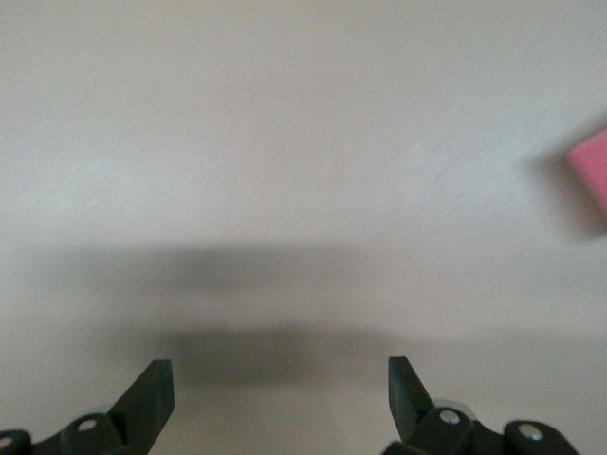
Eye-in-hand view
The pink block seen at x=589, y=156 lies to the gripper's right.
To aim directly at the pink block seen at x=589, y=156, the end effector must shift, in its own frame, up.
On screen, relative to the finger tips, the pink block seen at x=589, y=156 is higher.
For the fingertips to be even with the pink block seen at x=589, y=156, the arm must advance 2 inches.
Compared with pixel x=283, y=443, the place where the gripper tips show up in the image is higher.
